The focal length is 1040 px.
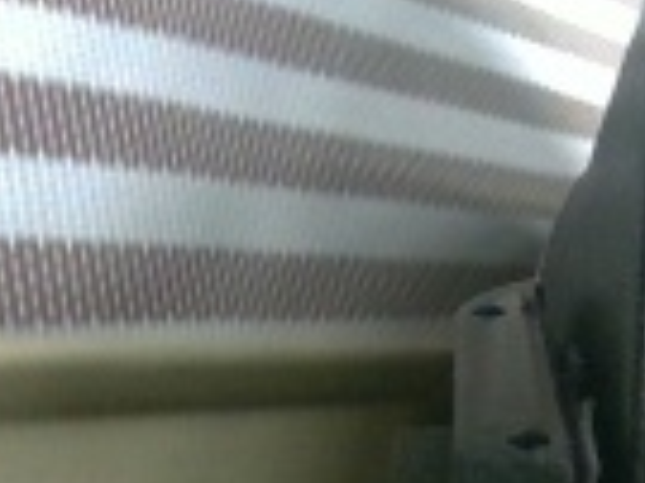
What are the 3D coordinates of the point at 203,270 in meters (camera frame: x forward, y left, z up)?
(0.158, 0.017, -0.005)

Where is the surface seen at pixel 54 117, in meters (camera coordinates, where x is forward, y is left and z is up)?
(0.148, 0.035, 0.016)

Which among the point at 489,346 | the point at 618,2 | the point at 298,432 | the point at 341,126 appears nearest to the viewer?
the point at 489,346

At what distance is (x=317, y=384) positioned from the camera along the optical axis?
155mm

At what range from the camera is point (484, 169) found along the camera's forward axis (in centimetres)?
22.0

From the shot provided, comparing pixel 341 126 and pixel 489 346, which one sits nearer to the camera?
pixel 489 346

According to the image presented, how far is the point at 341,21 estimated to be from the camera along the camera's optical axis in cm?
20.0

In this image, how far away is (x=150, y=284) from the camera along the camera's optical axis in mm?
151

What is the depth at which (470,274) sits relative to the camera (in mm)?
206

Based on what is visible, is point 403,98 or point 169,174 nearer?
point 169,174

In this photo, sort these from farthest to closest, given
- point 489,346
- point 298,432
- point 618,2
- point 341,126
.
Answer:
point 618,2, point 341,126, point 298,432, point 489,346

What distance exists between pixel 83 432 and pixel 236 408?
24 millimetres

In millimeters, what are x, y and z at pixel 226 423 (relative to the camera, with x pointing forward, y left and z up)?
(148, 13, -26)

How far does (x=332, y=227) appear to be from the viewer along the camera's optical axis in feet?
0.593

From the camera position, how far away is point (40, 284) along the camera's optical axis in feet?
0.456

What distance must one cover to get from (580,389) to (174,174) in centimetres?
7.9

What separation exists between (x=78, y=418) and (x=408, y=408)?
0.062 meters

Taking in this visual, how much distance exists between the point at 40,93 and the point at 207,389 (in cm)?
4.6

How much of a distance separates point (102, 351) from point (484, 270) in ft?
0.339

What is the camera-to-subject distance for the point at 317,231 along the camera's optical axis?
178 mm

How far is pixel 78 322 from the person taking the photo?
0.141 m

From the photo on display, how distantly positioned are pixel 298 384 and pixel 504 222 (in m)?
0.083
